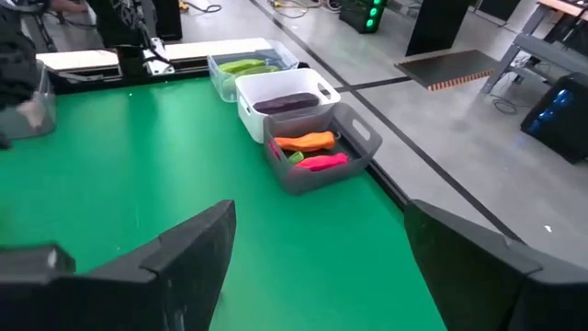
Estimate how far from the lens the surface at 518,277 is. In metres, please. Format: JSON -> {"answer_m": 0.06}
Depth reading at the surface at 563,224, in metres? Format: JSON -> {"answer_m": 1.92}
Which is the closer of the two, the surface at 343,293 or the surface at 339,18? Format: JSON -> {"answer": "surface at 343,293"}
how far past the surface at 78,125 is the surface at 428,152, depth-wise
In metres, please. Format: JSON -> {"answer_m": 1.65}
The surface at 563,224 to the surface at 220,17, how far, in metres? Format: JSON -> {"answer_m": 3.70}
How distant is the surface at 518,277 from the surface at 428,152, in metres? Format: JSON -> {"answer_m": 2.39}
